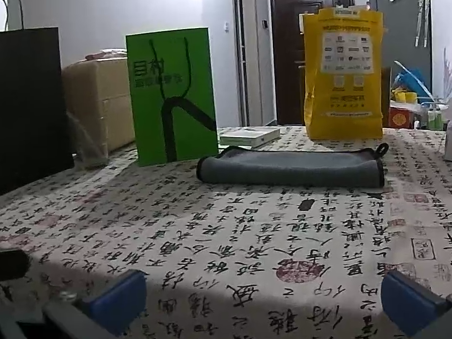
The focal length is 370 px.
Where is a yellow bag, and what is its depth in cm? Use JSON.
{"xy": [342, 39], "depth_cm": 76.0}
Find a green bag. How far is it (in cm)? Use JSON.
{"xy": [169, 66], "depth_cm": 69.5}
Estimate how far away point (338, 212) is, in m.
0.462
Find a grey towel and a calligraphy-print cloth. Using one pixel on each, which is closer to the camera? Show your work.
Grey towel: at (361, 168), depth ≈ 54.0 cm
Calligraphy-print cloth: at (262, 280), depth ≈ 32.5 cm
Comparison: 32.5 < 54.0
Closer to the camera: calligraphy-print cloth
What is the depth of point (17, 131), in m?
0.618
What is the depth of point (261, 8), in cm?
464.4
